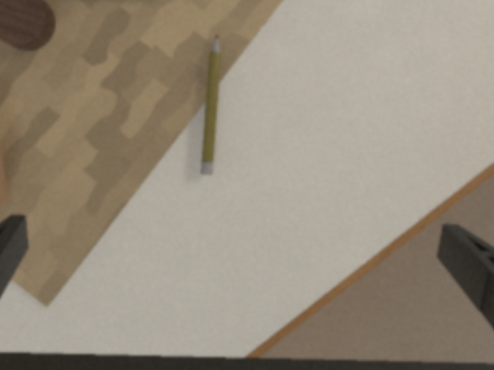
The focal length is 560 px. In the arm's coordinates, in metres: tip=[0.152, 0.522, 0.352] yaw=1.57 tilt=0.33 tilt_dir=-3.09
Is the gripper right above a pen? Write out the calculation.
Pen: pixel (211, 109)
Going straight down, the gripper lands at: (212, 173)
Gap right in the image ≈ -0.002 m
Gap up in the image ≈ 0.046 m
Image right, in the arm's axes = (cos(yaw), sin(yaw)) = (cos(1.57), sin(1.57)) = (0.001, 1.000)
Image up, in the arm's axes = (-sin(yaw), cos(yaw)) = (-1.000, 0.001)
Move = gap right * image right + gap up * image up = -0.002 * (0.001, 1.000) + 0.046 * (-1.000, 0.001) = (-0.046, -0.002) m
Goal = tip + move = (0.152, 0.522) + (-0.046, -0.002) = (0.106, 0.520) m
Length of the move = sqrt((-0.046)^2 + (-0.002)^2) = 0.046 m
Lined up (within 0.02 m)? 0.046 >= 0.02, so no
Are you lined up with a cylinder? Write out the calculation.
Cylinder: pixel (21, 18)
Going straight down, the gripper lands at: (212, 173)
Gap right in the image ≈ -0.130 m
Gap up in the image ≈ 0.102 m
Image right, in the arm's axes = (cos(yaw), sin(yaw)) = (cos(1.57), sin(1.57)) = (0.001, 1.000)
Image up, in the arm's axes = (-sin(yaw), cos(yaw)) = (-1.000, 0.001)
Move = gap right * image right + gap up * image up = -0.130 * (0.001, 1.000) + 0.102 * (-1.000, 0.001) = (-0.102, -0.130) m
Goal = tip + move = (0.152, 0.522) + (-0.102, -0.130) = (0.050, 0.392) m
Length of the move = sqrt((-0.102)^2 + (-0.130)^2) = 0.165 m
Lined up (within 0.02 m)? 0.165 >= 0.02, so no
